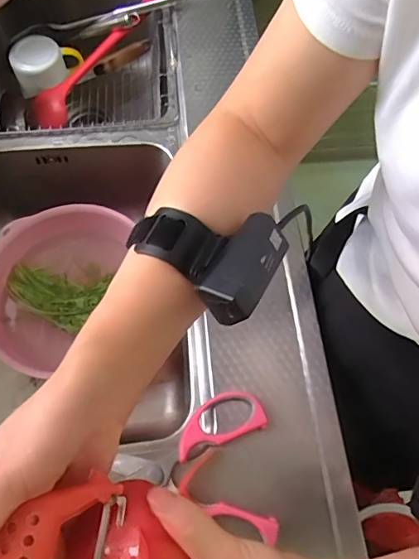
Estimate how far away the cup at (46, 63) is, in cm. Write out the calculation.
Edges: (17, 81), (77, 50)
True size ≈ 11.5 cm
Apparent size = √((77 − 17)² + (81 − 50)²) = 68 px
Focal length ≈ 470 px
Depth = focal length × true size ÷ apparent size = 470 × 11.5 ÷ 68 = 79.5 cm
